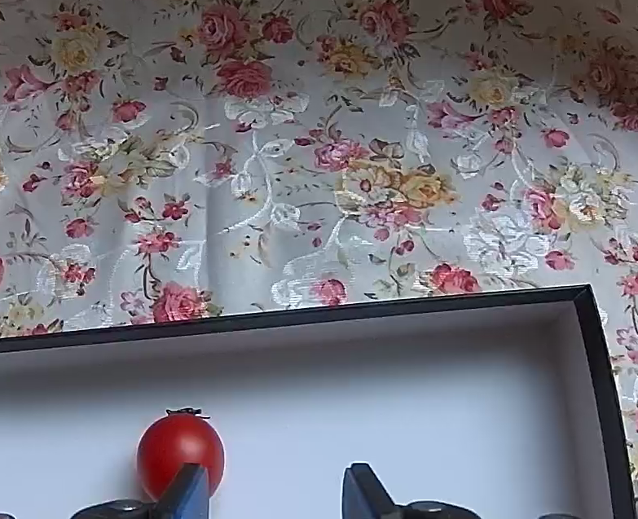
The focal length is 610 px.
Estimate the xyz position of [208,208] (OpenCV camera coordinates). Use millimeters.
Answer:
(-53, -25, 289)

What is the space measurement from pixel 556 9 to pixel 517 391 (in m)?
0.229

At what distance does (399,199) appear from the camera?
295 mm

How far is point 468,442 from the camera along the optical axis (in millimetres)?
235

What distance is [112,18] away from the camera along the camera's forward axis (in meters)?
0.297

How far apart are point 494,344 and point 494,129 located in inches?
5.22

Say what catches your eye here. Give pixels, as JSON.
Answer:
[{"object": "red cherry tomato", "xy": [179, 453]}]

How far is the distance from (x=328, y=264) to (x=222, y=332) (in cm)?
6.9

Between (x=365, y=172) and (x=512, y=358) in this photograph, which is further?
(x=365, y=172)

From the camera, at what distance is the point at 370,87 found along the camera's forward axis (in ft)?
1.092

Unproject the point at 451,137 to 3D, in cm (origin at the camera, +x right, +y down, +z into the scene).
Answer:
(7.1, -6.6, 31.8)

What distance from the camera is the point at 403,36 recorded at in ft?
1.085

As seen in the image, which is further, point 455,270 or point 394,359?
point 455,270

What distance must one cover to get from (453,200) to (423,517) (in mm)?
215

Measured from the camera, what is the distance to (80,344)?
0.217 metres

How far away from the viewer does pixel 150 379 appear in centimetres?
24.0

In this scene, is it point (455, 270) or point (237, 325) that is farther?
point (455, 270)

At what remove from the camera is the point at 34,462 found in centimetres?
22.5
